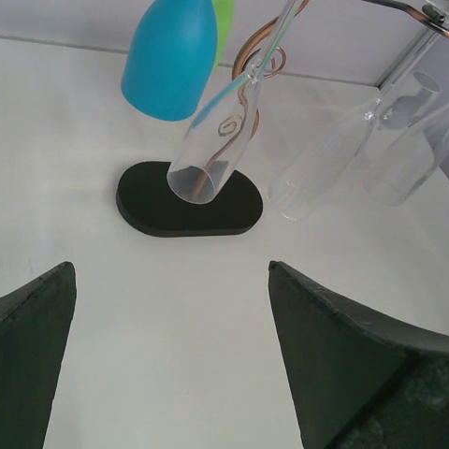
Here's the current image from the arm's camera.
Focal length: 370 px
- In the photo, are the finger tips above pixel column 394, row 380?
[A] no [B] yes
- B
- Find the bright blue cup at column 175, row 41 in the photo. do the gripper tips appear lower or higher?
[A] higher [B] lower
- B
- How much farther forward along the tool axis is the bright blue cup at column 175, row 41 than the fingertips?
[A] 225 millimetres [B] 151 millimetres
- A
